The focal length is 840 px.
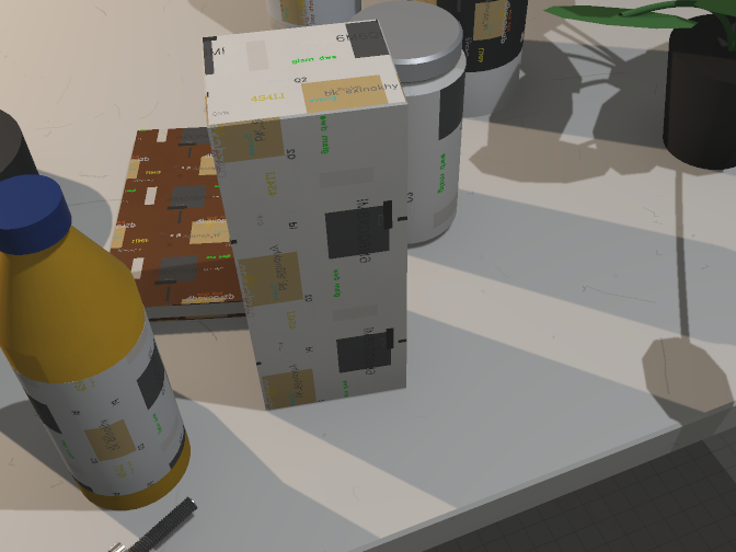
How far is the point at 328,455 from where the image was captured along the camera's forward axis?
0.441m

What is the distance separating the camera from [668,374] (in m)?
0.469

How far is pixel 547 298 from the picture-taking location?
51.1cm

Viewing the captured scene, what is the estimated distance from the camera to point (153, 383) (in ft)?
1.252

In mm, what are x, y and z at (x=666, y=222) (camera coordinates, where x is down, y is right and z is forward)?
(-35, 198, 553)

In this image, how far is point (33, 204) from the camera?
1.021 ft

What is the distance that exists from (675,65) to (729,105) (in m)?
0.045

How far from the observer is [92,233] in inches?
22.10

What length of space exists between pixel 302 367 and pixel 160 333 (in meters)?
0.109

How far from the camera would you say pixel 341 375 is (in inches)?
17.68

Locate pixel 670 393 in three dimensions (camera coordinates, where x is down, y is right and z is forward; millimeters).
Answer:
(65, 167, 460)

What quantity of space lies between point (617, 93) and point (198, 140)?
0.323m

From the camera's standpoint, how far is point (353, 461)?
438mm

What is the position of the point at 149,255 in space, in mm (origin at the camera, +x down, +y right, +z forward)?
(-12, -135, 525)

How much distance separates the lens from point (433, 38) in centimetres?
45.8
